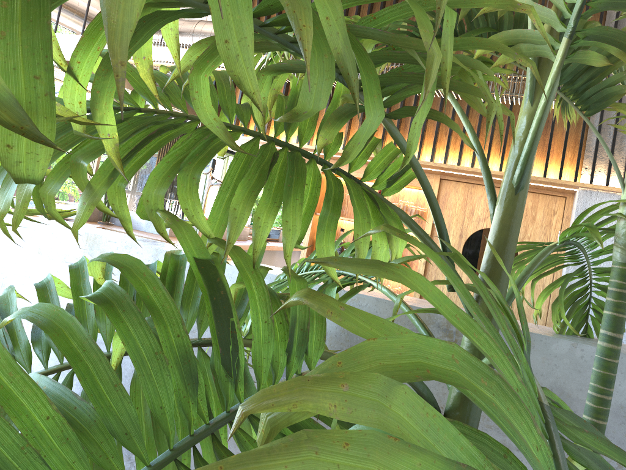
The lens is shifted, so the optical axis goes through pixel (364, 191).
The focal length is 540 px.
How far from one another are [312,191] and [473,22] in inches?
34.5

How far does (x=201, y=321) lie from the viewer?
1.19 m

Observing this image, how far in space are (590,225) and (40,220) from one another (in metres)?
3.04

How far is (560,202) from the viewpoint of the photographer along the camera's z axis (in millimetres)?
4214

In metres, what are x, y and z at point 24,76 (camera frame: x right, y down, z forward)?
(-0.22, -0.07, 0.35)

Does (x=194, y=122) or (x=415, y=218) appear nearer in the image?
(x=194, y=122)

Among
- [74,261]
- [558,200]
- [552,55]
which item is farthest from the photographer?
[558,200]

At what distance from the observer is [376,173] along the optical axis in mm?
1252

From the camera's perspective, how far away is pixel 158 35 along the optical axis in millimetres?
8052

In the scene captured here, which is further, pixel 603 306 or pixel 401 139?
pixel 603 306

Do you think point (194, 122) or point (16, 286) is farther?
point (16, 286)

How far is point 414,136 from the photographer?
2.28 ft

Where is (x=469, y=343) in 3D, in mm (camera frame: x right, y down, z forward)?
(248, 358, 1284)

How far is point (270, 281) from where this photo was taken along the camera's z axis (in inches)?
105

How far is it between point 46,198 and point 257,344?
0.46 metres

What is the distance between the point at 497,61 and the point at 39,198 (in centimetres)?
99

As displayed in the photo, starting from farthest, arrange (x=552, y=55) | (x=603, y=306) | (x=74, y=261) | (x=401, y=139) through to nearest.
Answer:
1. (x=74, y=261)
2. (x=603, y=306)
3. (x=552, y=55)
4. (x=401, y=139)

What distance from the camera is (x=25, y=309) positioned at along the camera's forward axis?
0.75 meters

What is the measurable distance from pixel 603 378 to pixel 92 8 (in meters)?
8.34

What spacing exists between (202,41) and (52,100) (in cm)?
63

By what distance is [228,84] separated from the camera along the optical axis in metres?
1.23

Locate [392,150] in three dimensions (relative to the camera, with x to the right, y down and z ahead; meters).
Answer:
(0.07, -0.10, 1.33)

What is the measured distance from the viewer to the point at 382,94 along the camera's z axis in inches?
36.9
